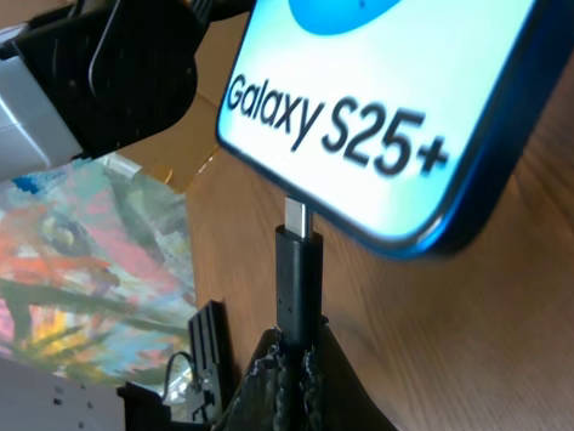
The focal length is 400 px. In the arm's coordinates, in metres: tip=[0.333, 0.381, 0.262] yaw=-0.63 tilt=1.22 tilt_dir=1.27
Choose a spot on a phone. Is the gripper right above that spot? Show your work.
Phone: pixel (388, 91)
Spot straight below the gripper: below the image
Offset right in the image ≈ 0.054 m
Offset up in the image ≈ 0.014 m
Image right, in the arm's axes = (cos(yaw), sin(yaw)) = (cos(-0.63), sin(-0.63)) = (0.808, -0.589)
Image up, in the arm's axes = (-sin(yaw), cos(yaw)) = (0.589, 0.808)
Move = offset right · image right + offset up · image up = 0.054 · (0.808, -0.589) + 0.014 · (0.589, 0.808) = (0.052, -0.020) m
New position = tip + move = (0.333, 0.381) + (0.052, -0.020) = (0.385, 0.361) m
Length of the move = √(0.052² + (-0.020)²) = 0.056 m
Lined up (within 0.02 m)? 0.056 ≥ 0.02, so no
